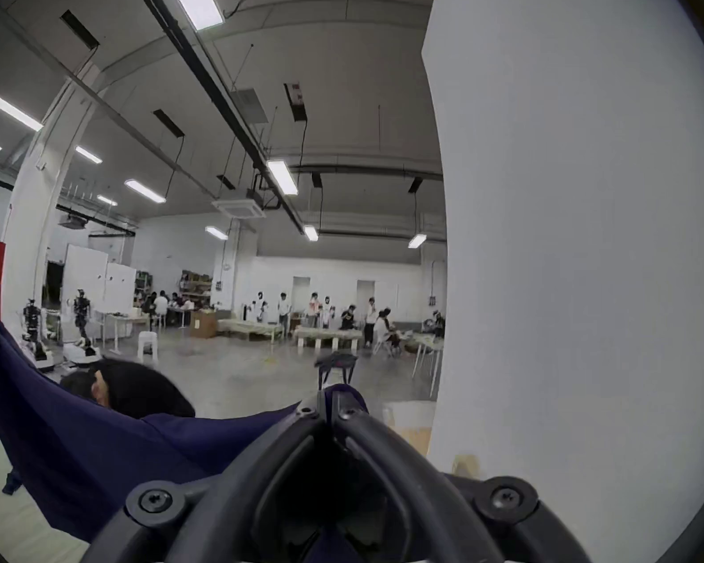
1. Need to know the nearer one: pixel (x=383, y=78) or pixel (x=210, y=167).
Pixel (x=383, y=78).
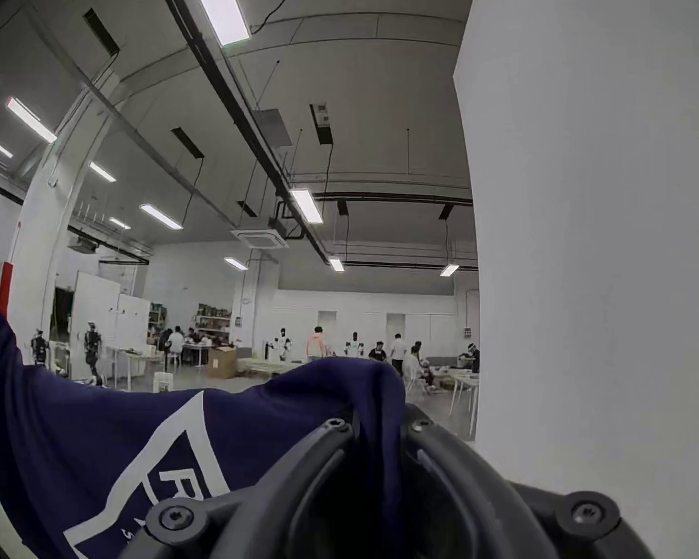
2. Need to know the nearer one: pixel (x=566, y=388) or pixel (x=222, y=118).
Pixel (x=566, y=388).
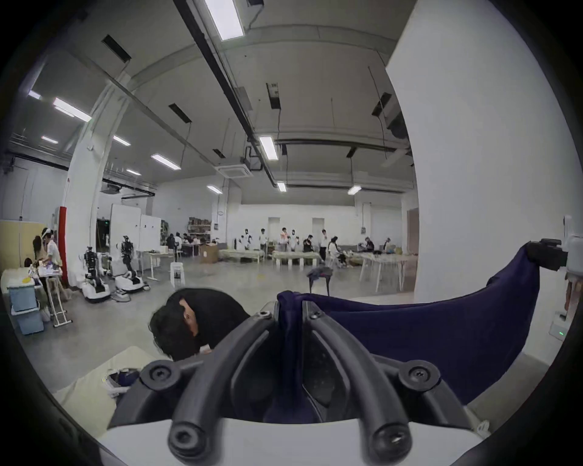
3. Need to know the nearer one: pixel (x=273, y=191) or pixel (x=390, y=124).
Pixel (x=390, y=124).
